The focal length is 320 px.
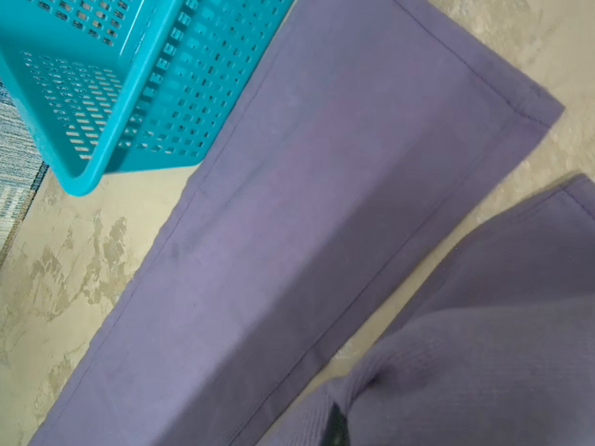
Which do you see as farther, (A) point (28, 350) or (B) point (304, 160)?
(A) point (28, 350)

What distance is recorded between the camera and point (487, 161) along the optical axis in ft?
0.641

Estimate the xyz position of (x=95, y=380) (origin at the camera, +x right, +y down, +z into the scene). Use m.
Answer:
(-0.250, 0.188, 0.455)

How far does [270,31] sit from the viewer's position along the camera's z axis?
0.970ft

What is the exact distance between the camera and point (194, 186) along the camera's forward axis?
1.176 ft

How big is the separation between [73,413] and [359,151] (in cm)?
50.7

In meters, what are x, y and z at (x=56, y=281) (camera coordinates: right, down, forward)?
(-0.337, 0.081, 0.530)

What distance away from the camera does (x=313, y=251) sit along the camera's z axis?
0.884 feet

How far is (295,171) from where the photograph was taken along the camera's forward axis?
285 millimetres

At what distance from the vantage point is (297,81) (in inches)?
11.37

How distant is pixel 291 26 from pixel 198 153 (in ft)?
0.451

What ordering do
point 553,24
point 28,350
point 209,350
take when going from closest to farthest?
point 553,24 → point 209,350 → point 28,350

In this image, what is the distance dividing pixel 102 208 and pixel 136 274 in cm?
10.9

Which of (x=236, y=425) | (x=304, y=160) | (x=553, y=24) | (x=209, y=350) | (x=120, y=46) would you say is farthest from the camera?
(x=120, y=46)

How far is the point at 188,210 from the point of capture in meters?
0.363

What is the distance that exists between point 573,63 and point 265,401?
32.7 cm

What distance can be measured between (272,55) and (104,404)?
1.417 ft

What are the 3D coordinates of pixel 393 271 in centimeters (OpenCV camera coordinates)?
(7.1, 3.3, 22.9)

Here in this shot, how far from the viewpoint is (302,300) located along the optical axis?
0.273 m

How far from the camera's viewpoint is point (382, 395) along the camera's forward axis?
8.7 centimetres

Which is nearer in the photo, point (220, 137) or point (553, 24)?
point (553, 24)

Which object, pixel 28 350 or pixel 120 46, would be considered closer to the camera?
pixel 120 46

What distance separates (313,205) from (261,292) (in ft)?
0.292
